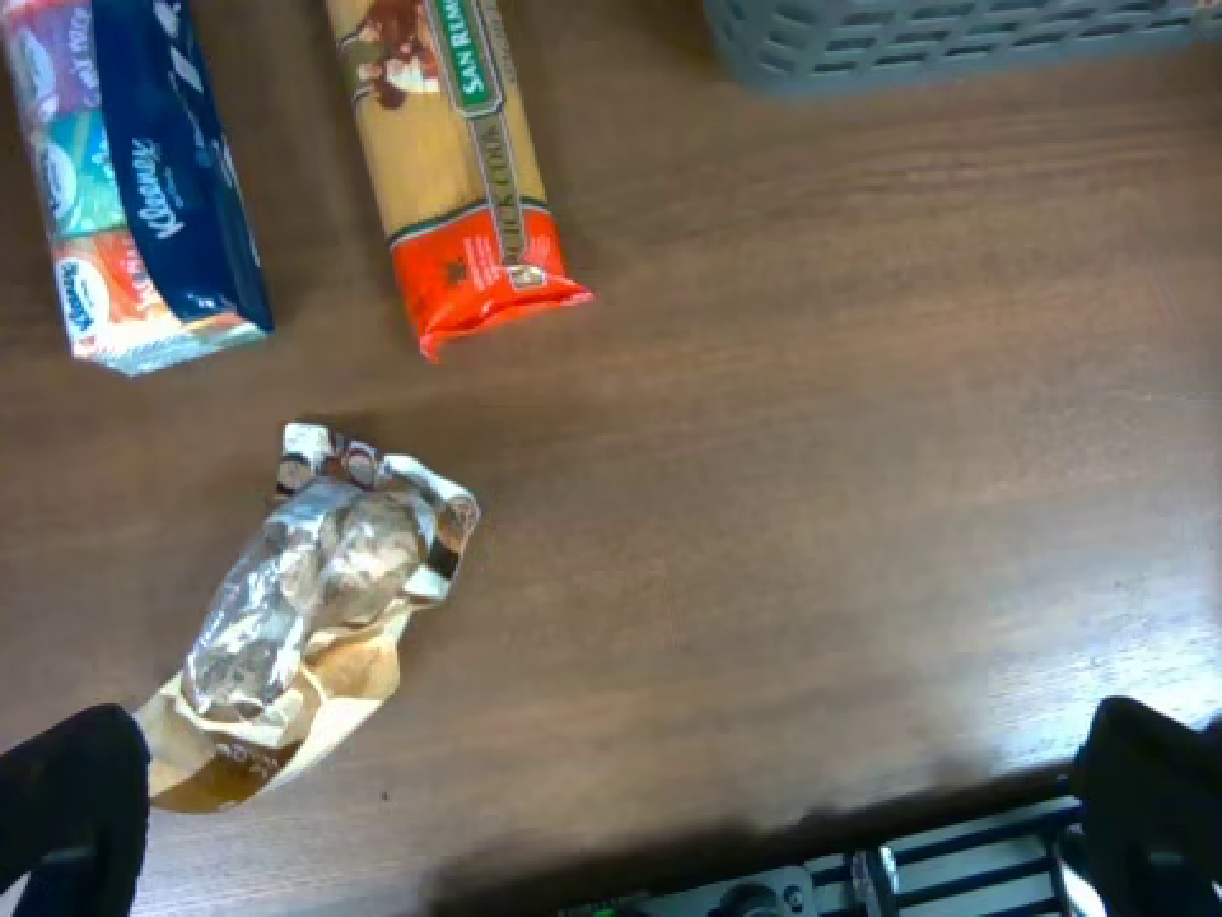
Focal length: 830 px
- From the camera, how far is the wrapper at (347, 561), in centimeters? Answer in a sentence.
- The wrapper at (347, 561) has a depth from the camera of 36 centimeters.
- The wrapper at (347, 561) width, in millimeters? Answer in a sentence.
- To fit around the wrapper at (347, 561), the fingers should spread 90 millimeters.
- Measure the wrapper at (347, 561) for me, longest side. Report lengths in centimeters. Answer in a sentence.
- Lengthwise, the wrapper at (347, 561) comes in at around 18 centimeters.
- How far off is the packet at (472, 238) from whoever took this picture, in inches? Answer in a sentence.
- The range from the camera to the packet at (472, 238) is 15 inches.
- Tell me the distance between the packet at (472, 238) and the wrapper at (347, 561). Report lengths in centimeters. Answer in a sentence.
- The Euclidean distance from the packet at (472, 238) to the wrapper at (347, 561) measures 16 centimeters.
